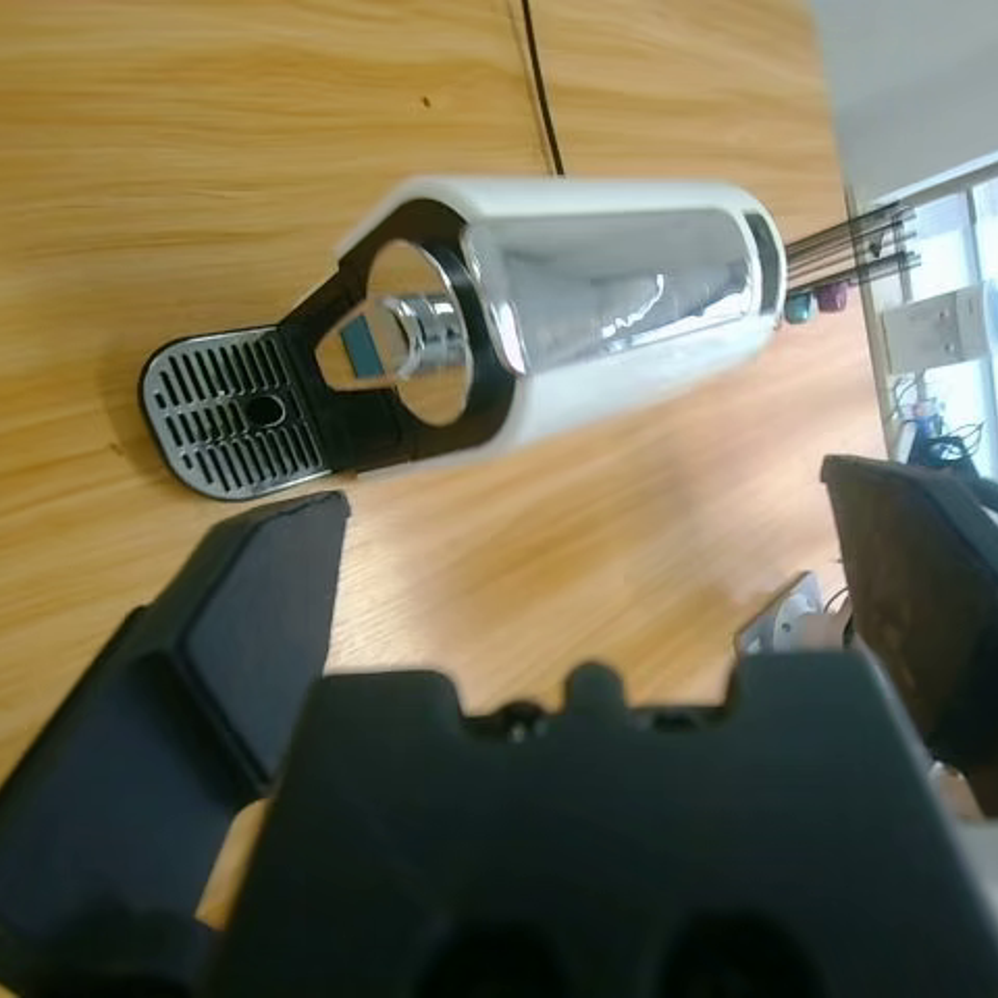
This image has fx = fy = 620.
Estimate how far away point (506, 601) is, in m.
0.471
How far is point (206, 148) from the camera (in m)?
0.336
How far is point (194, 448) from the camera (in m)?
0.307
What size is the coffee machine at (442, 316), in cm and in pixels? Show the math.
Real size ≈ 32.2 cm
Edges: (142, 386), (781, 239)
Size in pixels = √((781 − 142)² + (386 − 239)²) = 656 px
